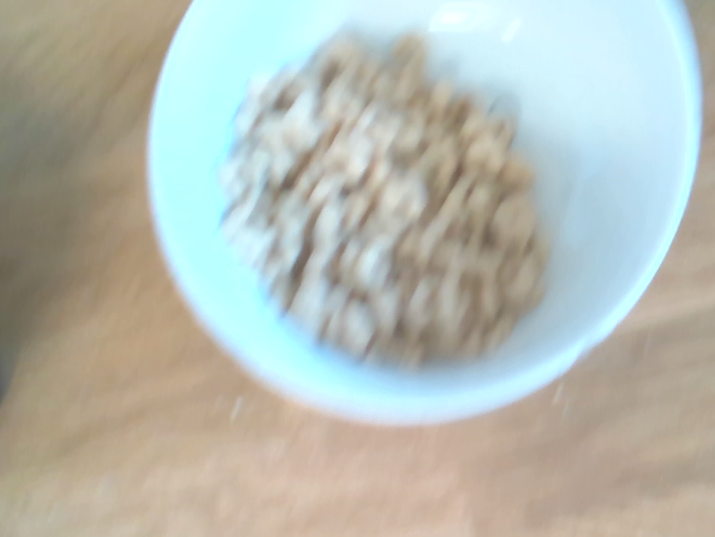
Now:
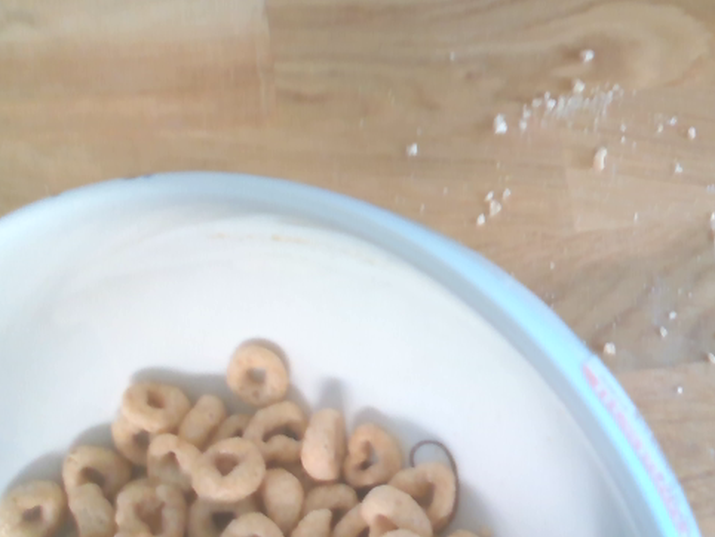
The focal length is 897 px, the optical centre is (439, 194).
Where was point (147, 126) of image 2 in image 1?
out of view
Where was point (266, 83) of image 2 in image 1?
out of view
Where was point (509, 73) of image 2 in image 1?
out of view
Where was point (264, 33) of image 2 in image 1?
out of view
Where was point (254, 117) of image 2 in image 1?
out of view
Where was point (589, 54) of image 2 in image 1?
out of view
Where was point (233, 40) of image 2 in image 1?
out of view
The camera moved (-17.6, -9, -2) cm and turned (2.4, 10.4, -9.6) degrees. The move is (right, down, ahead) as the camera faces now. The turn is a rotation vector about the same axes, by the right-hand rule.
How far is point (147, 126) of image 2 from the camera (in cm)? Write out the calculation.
Match in image 1: out of view, so can't triangulate
Estimated depth: about 30.5 cm
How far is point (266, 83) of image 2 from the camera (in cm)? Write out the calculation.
Match in image 1: out of view, so can't triangulate
Estimated depth: about 31.3 cm
